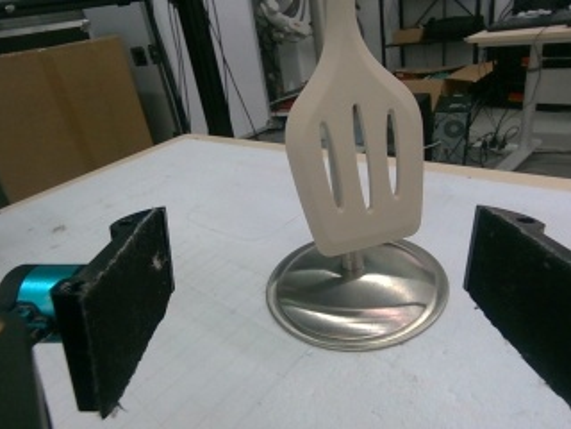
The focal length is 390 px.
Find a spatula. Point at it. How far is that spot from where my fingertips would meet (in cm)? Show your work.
Where the fingertips would meet: pixel (308, 236), depth ≈ 11.2 cm
Spatula: pixel (352, 93), depth ≈ 21.0 cm
Ahead = object depth - fingertip depth = 21.0 - 11.2 = 9.8 cm
Right of the fingertips ≈ 3.1 cm
Down from the fingertips ≈ -7.1 cm
Straight-line distance = sqrt(ahead^2 + right^2 + down^2) = sqrt(9.8^2 + 3.1^2 + (-7.1)^2) = 12.5 cm
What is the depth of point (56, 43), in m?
1.96
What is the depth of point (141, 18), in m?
2.11
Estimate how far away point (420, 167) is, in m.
0.23
